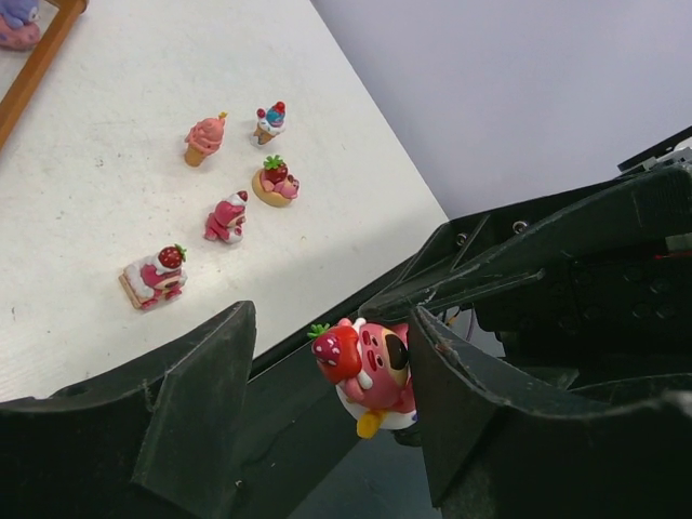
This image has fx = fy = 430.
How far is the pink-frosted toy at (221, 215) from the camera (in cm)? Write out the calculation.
True span ≈ 4.4 cm
Endpoints: (208, 214), (244, 218)
Span in the image = √((244 - 208)² + (218 - 214)²) = 36 px
Distance = focal length × true span / span in the image = 430 × 4.4 / 36 = 52.6 cm
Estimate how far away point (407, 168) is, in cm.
90.1
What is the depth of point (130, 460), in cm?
6.4
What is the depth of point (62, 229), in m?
0.398
